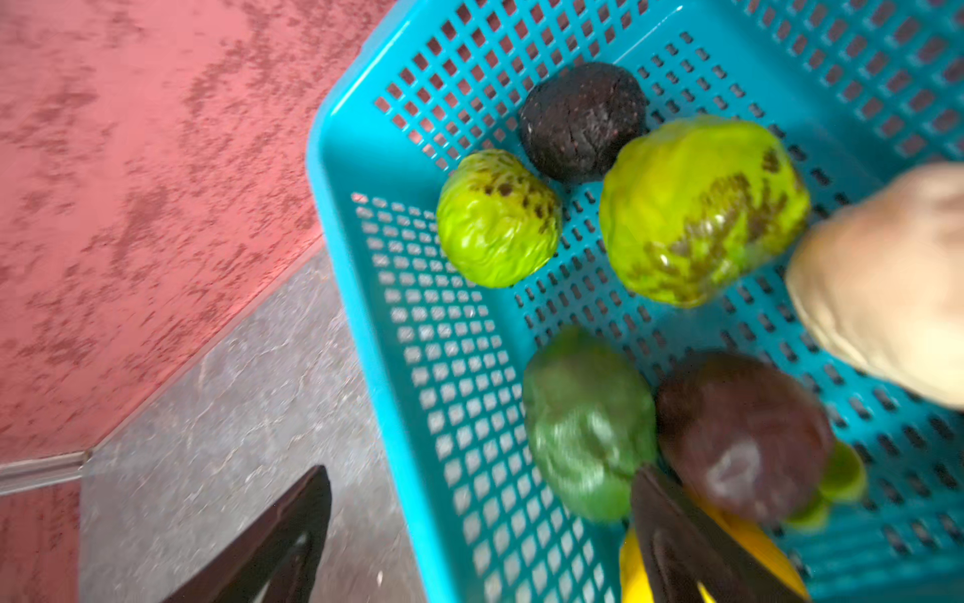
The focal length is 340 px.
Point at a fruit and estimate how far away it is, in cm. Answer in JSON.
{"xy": [699, 209], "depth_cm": 12.4}
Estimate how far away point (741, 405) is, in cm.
12.5
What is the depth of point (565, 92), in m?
0.18
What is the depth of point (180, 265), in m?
0.34
